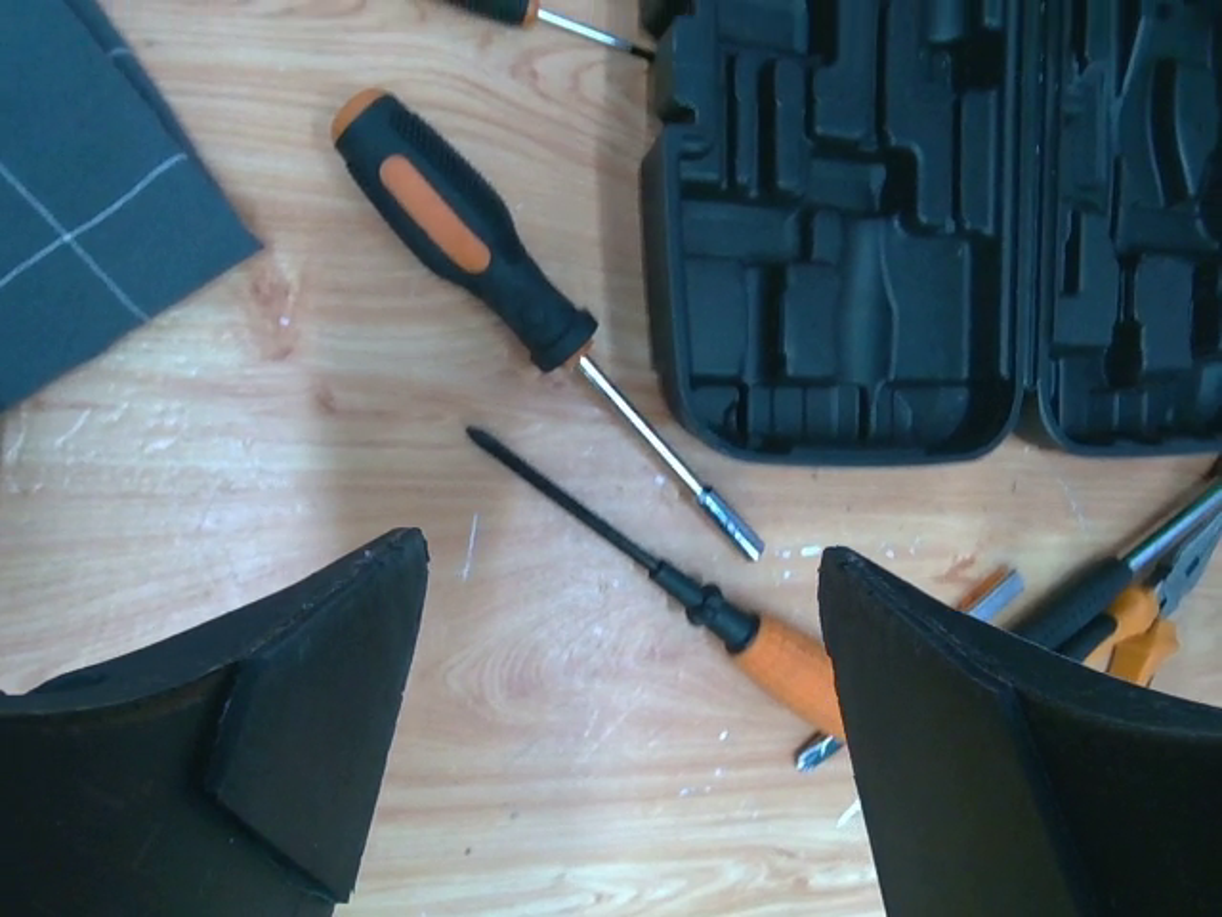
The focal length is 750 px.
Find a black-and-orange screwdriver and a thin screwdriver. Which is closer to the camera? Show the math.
Black-and-orange screwdriver: pixel (600, 37), depth: about 25.3 cm
Thin screwdriver: pixel (440, 205), depth: about 21.3 cm
Depths: 21.3 < 25.3
Closer to the camera: thin screwdriver
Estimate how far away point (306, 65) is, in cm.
22.6
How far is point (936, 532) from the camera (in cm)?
31.3
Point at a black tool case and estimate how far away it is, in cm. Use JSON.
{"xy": [930, 218], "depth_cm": 27.2}
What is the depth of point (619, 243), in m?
0.261
